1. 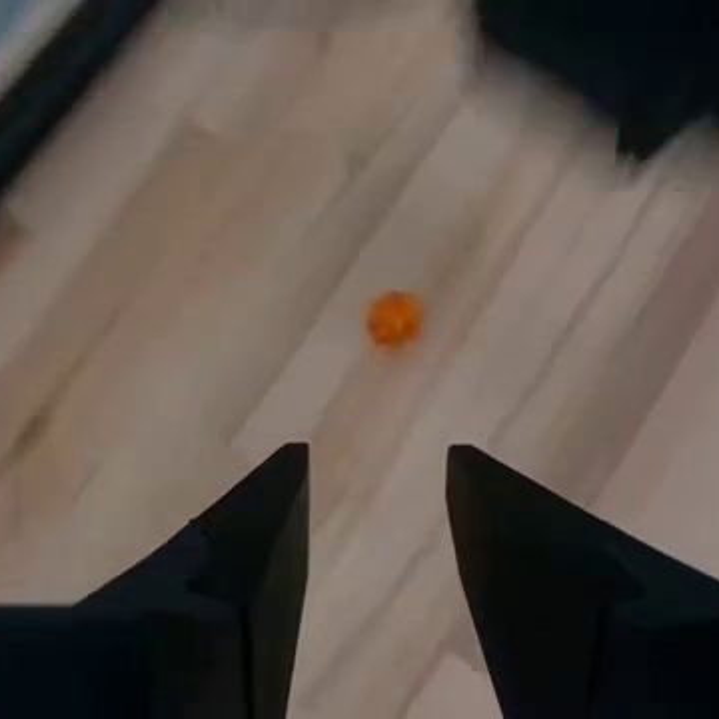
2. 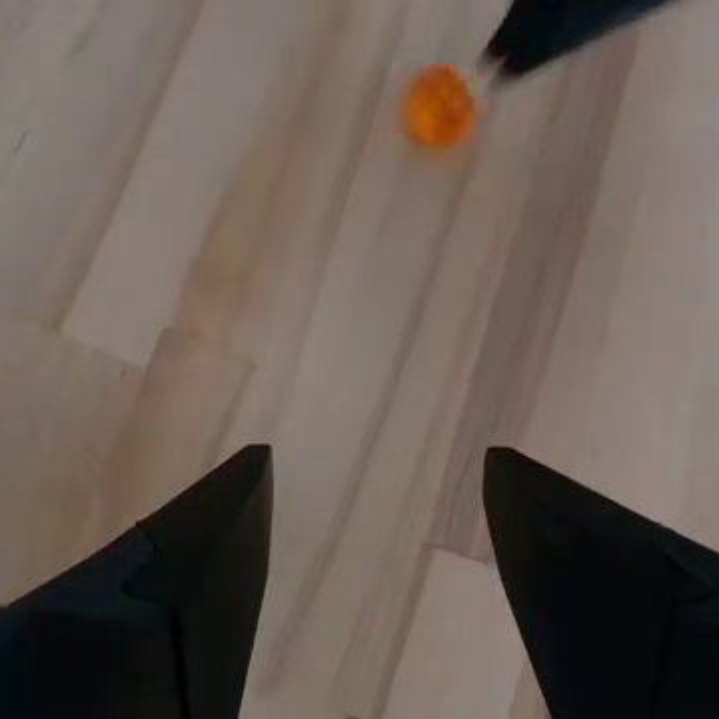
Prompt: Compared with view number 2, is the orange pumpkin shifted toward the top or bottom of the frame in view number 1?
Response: bottom

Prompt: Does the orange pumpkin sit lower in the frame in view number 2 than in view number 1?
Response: no

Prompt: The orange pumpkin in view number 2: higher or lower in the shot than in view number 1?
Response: higher

